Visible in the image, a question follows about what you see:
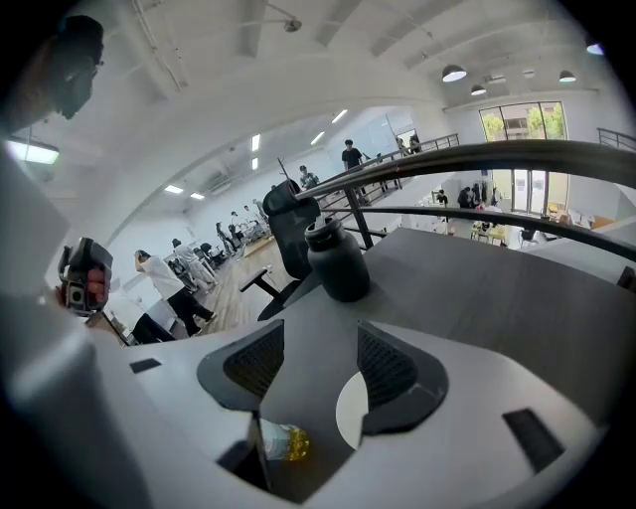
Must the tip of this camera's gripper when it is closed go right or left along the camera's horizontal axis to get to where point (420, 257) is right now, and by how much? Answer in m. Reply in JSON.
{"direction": "right", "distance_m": 0.301}

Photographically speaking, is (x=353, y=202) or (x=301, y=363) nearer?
(x=301, y=363)

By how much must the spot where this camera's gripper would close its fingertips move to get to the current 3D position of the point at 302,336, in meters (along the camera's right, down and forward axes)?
(-0.040, 0.166, 0.254)

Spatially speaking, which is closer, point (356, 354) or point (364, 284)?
point (356, 354)

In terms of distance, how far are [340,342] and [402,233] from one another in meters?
0.452

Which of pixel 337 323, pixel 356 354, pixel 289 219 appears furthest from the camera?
pixel 289 219

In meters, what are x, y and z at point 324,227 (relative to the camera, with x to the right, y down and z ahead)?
(0.008, -0.053, 0.323)

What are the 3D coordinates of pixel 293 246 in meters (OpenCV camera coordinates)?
(-0.183, -0.039, 1.012)

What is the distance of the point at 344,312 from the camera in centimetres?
37.1

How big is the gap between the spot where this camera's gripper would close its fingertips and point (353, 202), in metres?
0.940

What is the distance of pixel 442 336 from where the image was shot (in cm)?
20.9

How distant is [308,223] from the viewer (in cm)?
85.5

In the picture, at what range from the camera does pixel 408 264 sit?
39.9cm

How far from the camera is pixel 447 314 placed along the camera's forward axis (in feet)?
0.774

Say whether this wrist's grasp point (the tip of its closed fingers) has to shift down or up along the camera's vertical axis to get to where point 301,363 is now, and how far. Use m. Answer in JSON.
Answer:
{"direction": "down", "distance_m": 0.200}

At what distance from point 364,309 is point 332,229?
0.690ft

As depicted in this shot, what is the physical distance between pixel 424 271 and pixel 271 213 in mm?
940

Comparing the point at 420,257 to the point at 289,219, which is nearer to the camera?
the point at 420,257

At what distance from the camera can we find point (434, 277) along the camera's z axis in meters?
0.320

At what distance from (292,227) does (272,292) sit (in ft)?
1.660

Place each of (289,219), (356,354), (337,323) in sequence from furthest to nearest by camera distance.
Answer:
(289,219) > (337,323) > (356,354)

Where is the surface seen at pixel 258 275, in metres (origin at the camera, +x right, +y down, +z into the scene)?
(-0.433, 0.169, 1.009)

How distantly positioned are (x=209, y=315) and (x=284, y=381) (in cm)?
312.3

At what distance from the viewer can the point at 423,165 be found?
419 mm

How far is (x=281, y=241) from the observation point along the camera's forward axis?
1.070 metres

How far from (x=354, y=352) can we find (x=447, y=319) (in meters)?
0.198

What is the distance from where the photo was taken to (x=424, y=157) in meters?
0.405
